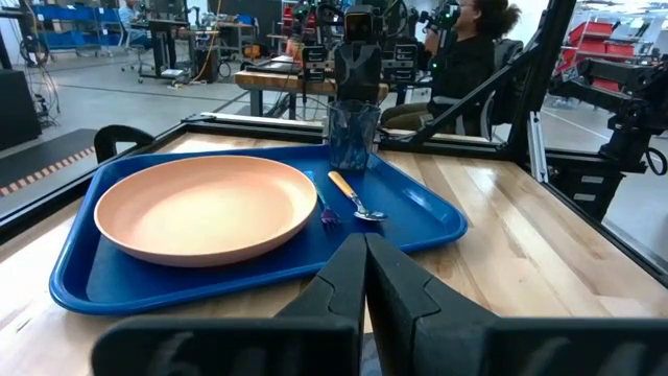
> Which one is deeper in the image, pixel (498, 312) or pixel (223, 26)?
Probably pixel (223, 26).
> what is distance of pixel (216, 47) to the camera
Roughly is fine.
I'd estimate 512 cm.
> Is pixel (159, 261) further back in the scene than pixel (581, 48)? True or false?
False.
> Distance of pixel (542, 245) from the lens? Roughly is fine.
44 cm from the camera.
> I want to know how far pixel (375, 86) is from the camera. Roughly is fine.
Somewhere near 54 cm.
